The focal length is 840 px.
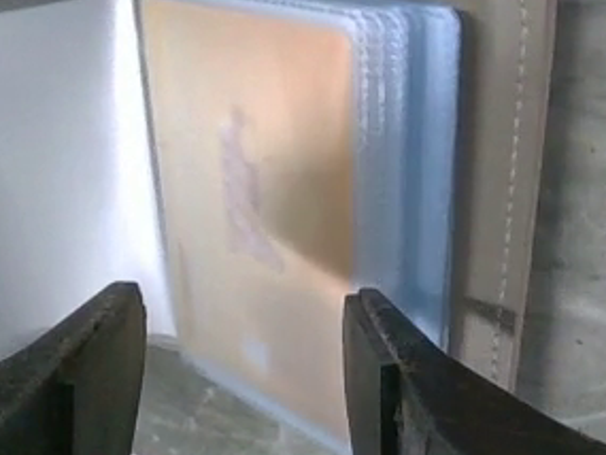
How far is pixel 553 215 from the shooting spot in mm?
150

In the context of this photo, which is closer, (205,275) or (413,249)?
(413,249)

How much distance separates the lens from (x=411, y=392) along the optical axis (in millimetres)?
94

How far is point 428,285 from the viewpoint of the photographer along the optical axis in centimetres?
15.9

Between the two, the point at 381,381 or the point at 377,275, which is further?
the point at 377,275

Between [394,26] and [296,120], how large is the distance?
0.03 metres

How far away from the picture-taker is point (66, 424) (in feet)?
0.35

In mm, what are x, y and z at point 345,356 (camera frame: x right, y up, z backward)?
(8, -24, -160)

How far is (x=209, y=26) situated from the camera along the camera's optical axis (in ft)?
0.51

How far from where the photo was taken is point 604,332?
0.15m

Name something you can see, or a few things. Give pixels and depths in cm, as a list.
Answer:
- grey cover (517, 122): 14.5 cm
- orange-tan credit card (249, 186): 16.6 cm

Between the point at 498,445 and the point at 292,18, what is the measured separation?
88 millimetres

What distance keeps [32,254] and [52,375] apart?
94 mm

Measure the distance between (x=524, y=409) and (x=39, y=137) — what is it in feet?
0.42

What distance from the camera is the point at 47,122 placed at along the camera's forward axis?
179mm

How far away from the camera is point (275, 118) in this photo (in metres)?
0.15

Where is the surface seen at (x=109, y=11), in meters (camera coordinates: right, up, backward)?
(-0.041, 0.045, -0.173)

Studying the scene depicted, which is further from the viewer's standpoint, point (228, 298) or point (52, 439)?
point (228, 298)
